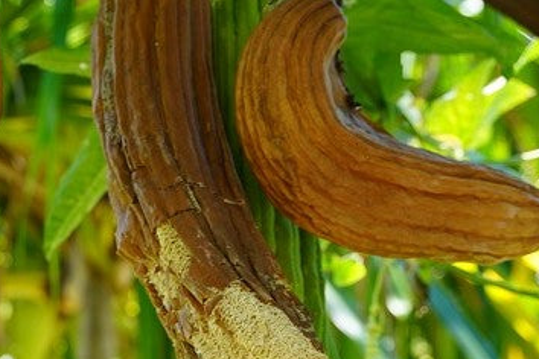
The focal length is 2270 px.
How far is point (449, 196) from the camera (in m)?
0.90
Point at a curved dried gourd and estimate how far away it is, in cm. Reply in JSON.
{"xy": [192, 175], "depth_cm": 90.1}
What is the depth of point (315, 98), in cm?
90.5
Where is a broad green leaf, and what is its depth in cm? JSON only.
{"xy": [413, 19], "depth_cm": 112.1}
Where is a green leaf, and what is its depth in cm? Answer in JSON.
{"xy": [75, 193], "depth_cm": 115.7}
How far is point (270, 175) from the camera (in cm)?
90.9
